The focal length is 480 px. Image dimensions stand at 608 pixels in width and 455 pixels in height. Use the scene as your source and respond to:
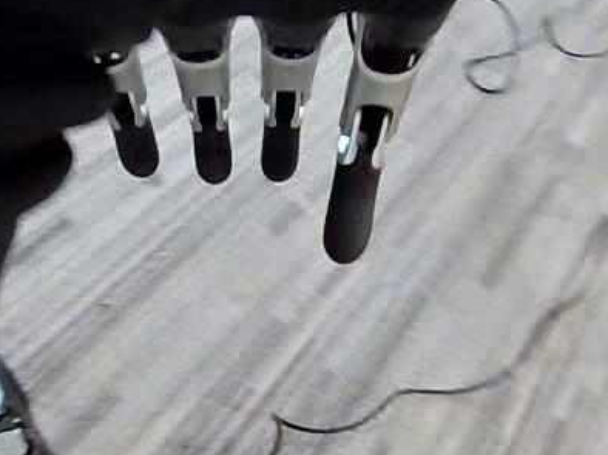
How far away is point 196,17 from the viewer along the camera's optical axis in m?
0.08

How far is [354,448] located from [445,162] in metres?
0.56

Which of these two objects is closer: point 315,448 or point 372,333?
point 315,448

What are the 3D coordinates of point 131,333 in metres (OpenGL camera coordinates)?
(-0.237, -0.147, -0.642)

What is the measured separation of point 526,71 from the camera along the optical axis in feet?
3.77

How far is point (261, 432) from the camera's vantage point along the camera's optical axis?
64.4 cm

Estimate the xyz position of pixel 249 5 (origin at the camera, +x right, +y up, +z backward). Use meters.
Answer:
(-0.009, 0.034, -0.078)

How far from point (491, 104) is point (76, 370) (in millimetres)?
942

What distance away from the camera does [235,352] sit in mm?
679

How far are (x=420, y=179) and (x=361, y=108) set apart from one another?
31.94 inches

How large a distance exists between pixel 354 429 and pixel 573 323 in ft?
1.57

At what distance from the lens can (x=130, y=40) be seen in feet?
0.23

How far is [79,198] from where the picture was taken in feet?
2.29

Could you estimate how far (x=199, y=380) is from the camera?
0.65 metres

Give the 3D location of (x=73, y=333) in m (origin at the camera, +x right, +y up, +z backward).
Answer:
(-0.307, -0.142, -0.618)

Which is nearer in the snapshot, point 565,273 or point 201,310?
point 201,310

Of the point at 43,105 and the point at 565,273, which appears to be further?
the point at 565,273

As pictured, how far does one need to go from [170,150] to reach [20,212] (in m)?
0.73

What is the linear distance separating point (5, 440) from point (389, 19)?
0.58 meters

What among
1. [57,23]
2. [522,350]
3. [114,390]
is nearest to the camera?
[57,23]

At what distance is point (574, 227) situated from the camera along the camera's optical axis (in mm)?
997

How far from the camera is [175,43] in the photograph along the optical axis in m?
0.14

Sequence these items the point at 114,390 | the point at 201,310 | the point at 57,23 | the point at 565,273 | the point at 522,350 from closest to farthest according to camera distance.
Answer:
the point at 57,23, the point at 114,390, the point at 201,310, the point at 522,350, the point at 565,273
